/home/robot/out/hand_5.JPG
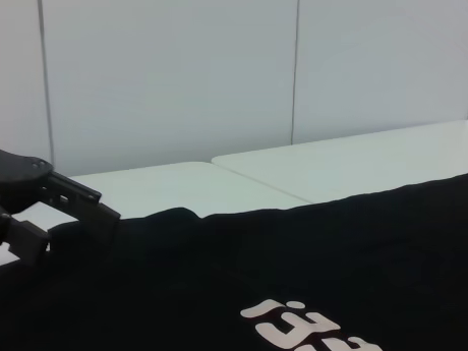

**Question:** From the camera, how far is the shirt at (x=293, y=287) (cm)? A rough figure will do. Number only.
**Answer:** 48

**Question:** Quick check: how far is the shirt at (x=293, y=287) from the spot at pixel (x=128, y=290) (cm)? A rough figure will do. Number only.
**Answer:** 13

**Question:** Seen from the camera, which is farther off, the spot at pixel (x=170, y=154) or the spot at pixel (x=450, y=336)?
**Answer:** spot at pixel (x=170, y=154)

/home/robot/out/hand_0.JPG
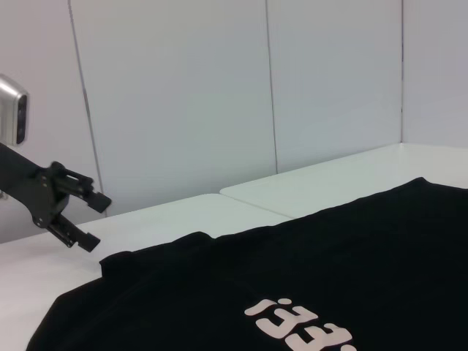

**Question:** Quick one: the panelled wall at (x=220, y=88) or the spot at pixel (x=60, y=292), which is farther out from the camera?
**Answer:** panelled wall at (x=220, y=88)

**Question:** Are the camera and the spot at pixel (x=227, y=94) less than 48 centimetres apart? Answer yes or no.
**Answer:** no

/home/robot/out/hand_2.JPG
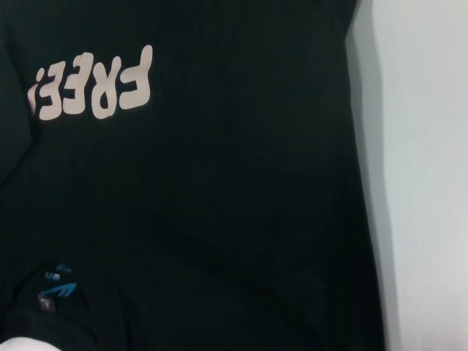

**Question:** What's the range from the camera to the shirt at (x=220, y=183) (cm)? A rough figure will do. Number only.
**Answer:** 27

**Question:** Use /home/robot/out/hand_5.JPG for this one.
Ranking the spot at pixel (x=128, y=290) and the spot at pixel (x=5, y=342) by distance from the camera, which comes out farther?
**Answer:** spot at pixel (x=128, y=290)

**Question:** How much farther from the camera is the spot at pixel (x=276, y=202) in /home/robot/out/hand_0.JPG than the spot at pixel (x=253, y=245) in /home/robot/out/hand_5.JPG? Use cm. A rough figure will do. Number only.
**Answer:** 22

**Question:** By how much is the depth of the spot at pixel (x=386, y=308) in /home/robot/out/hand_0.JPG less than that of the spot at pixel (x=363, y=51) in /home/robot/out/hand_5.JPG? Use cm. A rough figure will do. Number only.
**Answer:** 62

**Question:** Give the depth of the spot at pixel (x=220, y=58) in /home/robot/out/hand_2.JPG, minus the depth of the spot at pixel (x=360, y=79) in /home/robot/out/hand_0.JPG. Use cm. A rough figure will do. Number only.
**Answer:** -78

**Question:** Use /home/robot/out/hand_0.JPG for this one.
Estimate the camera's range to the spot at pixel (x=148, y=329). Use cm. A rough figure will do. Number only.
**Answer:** 42

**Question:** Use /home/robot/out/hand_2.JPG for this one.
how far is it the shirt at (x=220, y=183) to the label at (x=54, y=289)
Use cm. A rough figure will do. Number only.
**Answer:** 18

